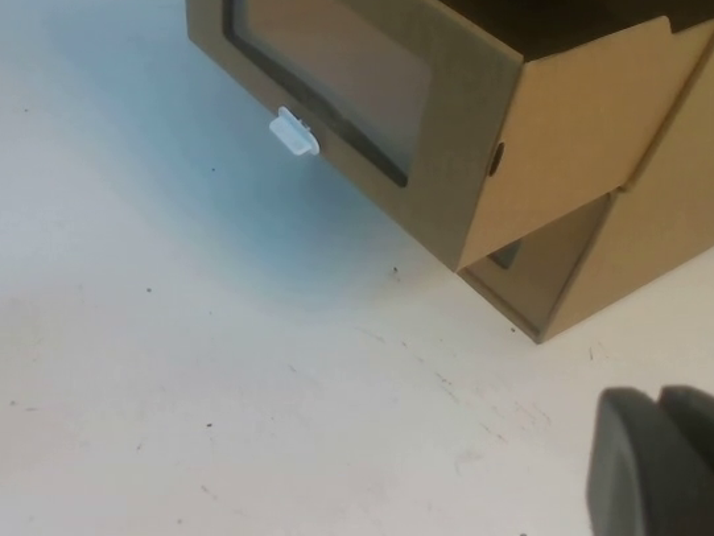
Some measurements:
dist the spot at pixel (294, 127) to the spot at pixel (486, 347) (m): 0.227
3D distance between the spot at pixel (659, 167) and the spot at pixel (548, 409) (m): 0.178
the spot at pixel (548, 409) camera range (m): 0.556
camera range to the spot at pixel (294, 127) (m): 0.475
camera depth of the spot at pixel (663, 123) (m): 0.474
